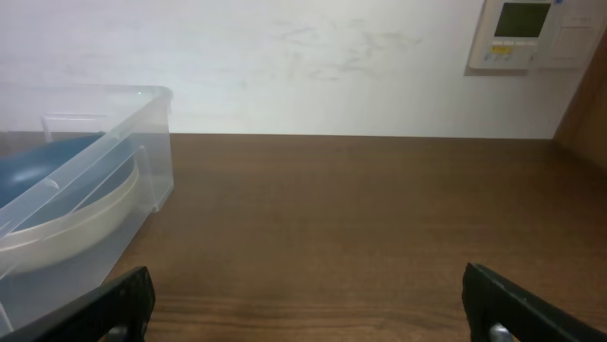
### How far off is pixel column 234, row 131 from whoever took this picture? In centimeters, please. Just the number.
61.9

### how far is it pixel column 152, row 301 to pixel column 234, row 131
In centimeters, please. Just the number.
54.3

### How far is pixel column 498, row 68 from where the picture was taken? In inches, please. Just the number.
22.2

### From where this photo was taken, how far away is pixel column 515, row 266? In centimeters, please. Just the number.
32.7

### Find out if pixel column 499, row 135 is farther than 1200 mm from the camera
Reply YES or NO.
NO.

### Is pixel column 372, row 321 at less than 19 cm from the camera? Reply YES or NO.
NO.

